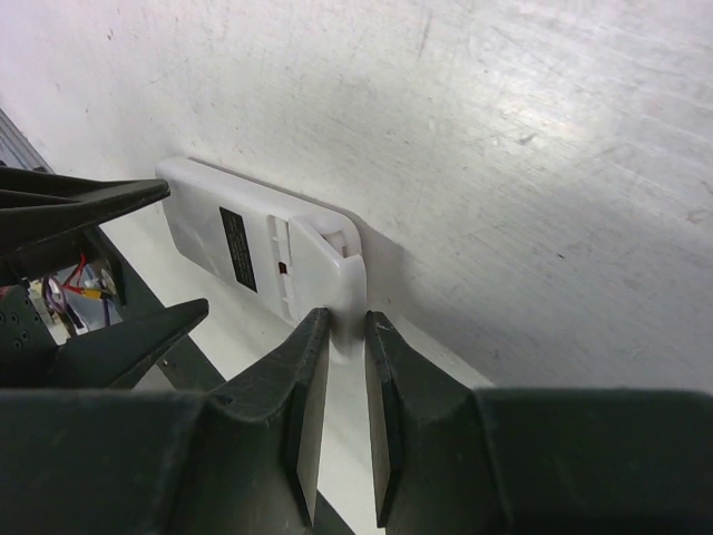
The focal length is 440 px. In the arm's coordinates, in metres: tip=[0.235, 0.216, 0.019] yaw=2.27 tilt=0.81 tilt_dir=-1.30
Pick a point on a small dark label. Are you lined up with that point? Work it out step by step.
Small dark label: pixel (234, 225)
Spot straight below the gripper: (345, 321)
Error right in the image ≈ -0.062 m
Error up in the image ≈ 0.015 m
Image right, in the arm's axes = (cos(yaw), sin(yaw)) = (cos(2.27), sin(2.27)) = (-0.644, 0.765)
Image up, in the arm's axes = (-sin(yaw), cos(yaw)) = (-0.765, -0.644)
Move = error right × image right + error up × image up = -0.062 × (-0.644, 0.765) + 0.015 × (-0.765, -0.644) = (0.028, -0.057) m
Goal = tip + move = (0.235, 0.216) + (0.028, -0.057) = (0.263, 0.159) m
Length of the move = √(0.028² + (-0.057)²) = 0.064 m
Lined up (within 0.02 m)? 0.064 ≥ 0.02, so no
